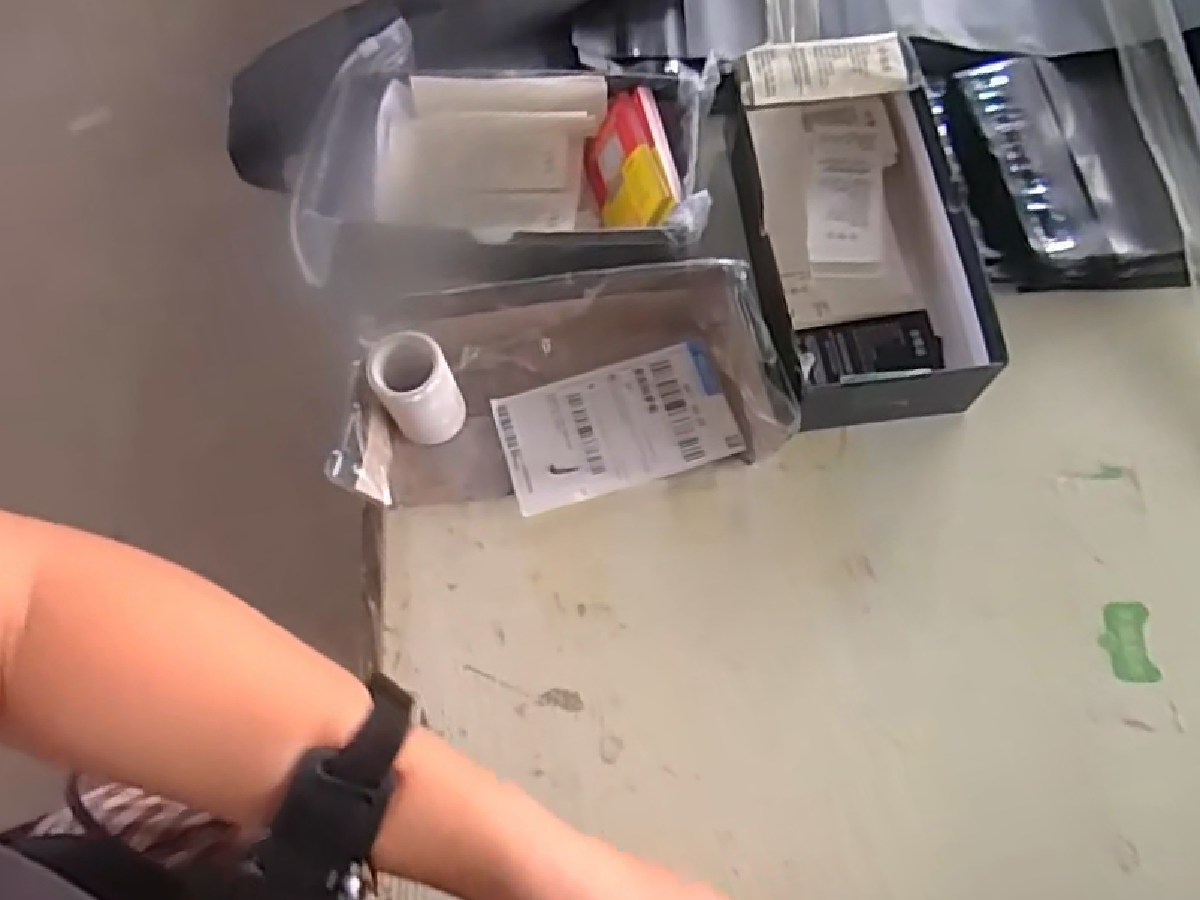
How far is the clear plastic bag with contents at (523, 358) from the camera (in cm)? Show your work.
Edges: (326, 471), (794, 400)
True span ≈ 26.1 cm
Span in the image = √((794 - 326)² + (471 - 400)²) = 473 px
Focal length ≈ 860 px
Distance from the camera = focal length × true span / span in the image = 860 × 26.1 / 473 = 47.5 cm
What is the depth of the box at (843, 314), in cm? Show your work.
Edges: (800, 43), (911, 418)
True span ≈ 22.4 cm
Span in the image = √((911 - 800)² + (418 - 43)²) = 391 px
Distance from the camera = focal length × true span / span in the image = 860 × 22.4 / 391 = 49.3 cm
